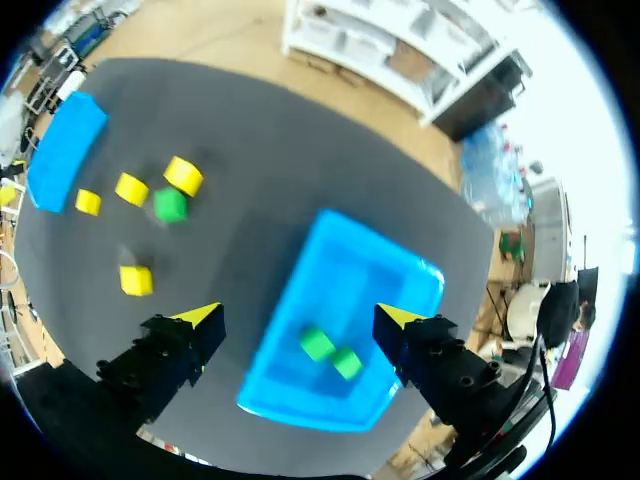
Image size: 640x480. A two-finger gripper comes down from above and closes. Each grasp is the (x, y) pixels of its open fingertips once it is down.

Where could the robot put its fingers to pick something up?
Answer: [[163, 172], [214, 184]]

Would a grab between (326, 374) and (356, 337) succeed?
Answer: Yes

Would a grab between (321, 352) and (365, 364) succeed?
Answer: No

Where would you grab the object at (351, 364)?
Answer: [[326, 370], [360, 347]]

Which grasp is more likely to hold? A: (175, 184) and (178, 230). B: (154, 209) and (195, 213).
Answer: B

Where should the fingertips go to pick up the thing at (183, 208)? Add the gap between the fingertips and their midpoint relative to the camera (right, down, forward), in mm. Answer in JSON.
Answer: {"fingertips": [[154, 196], [196, 220]], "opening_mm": 79, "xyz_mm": [-170, -32, 232]}

